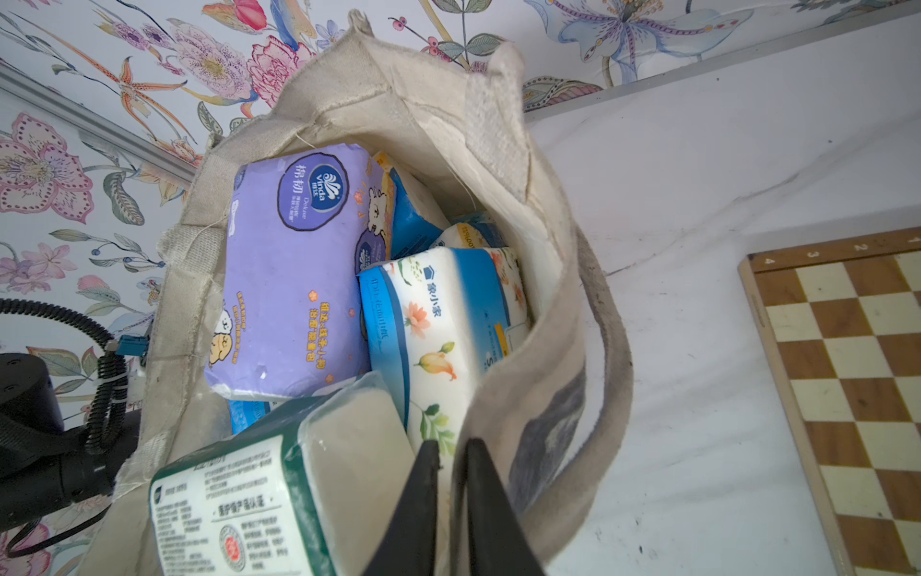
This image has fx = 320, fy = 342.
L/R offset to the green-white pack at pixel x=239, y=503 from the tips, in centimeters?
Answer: left by 8.0 centimeters
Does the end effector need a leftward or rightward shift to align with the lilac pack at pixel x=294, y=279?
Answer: left
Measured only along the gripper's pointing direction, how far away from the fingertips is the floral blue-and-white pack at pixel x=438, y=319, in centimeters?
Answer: 6.2 centimeters
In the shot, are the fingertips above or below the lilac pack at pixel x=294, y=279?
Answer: below
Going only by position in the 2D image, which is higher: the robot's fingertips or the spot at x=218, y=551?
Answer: the robot's fingertips
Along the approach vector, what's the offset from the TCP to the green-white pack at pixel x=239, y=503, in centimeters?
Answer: 0.9 centimeters
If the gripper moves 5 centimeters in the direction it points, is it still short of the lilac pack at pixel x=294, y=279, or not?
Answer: yep
